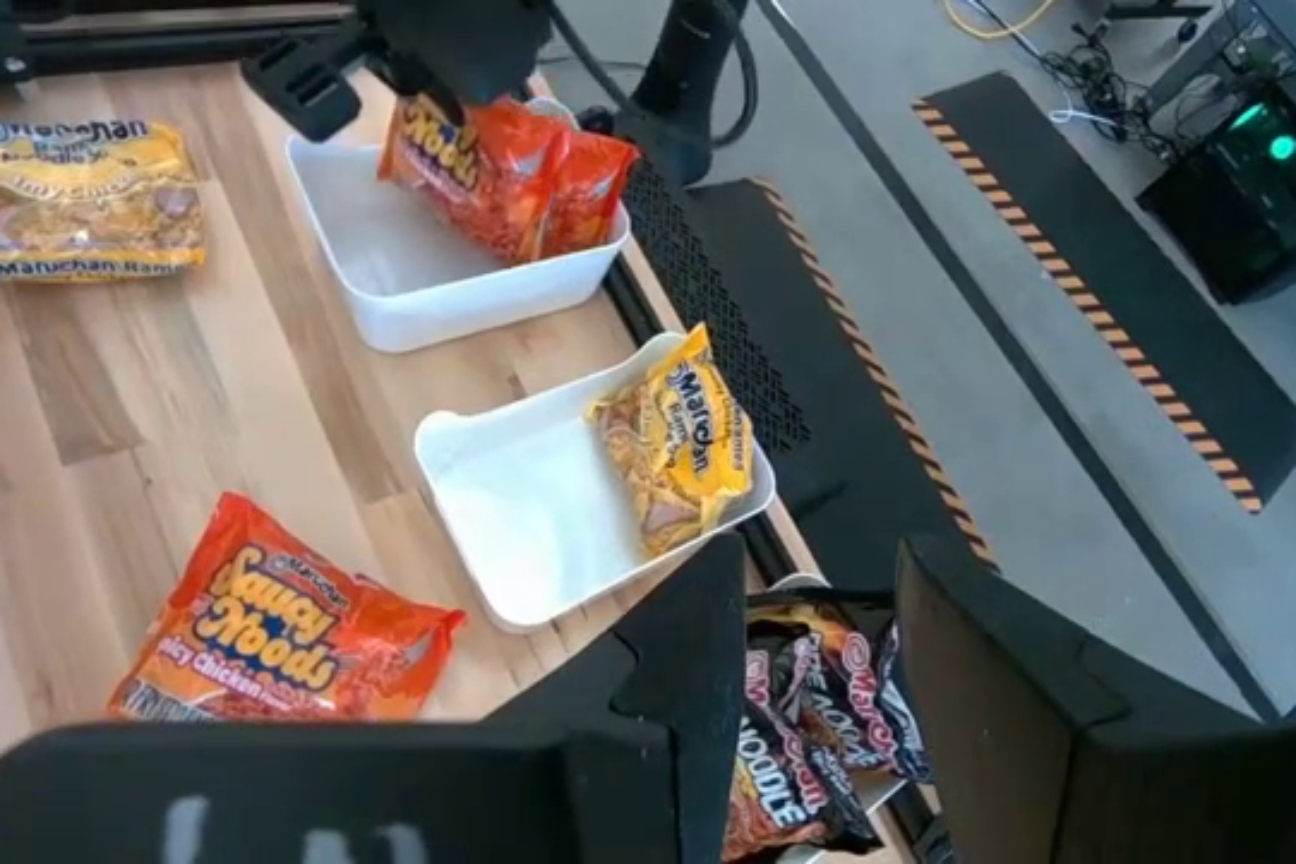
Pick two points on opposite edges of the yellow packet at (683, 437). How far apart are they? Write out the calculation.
Physical size ≈ 9.1 cm
Edge pixels: (620, 467), (740, 411)
Size in pixels = √((740 − 620)² + (467 − 411)²) = 132 px
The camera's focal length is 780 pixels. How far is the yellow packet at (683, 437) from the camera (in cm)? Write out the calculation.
Depth = focal length × physical size / size in pixels = 780 × 9.1 / 132 = 53.8 cm
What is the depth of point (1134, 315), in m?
2.17
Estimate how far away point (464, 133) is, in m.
0.50
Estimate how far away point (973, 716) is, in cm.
7.7
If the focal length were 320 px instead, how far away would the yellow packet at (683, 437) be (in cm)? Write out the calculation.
Depth = focal length × physical size / size in pixels = 320 × 9.1 / 132 = 22.1 cm
